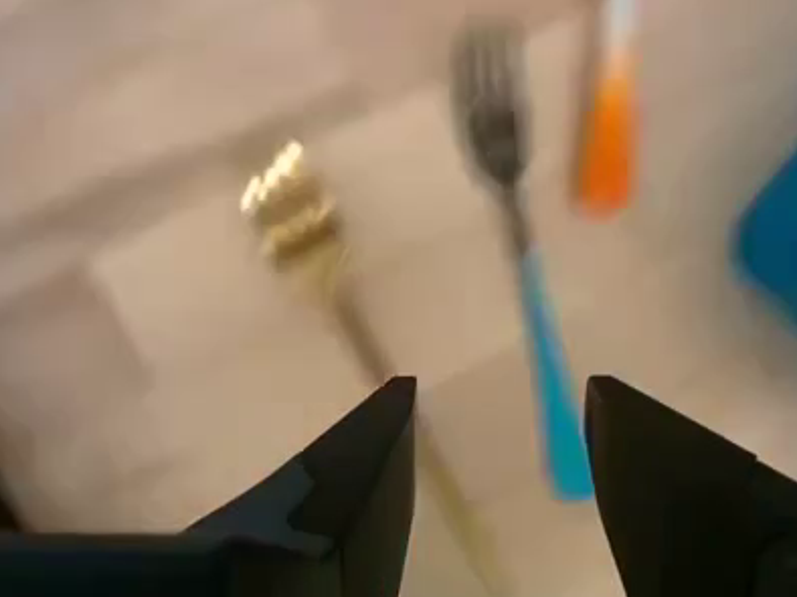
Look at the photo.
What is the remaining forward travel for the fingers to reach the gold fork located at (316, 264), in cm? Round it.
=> 12 cm.
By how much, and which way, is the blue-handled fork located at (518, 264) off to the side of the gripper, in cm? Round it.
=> Right: 2 cm.
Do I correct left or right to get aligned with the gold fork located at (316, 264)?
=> Left.
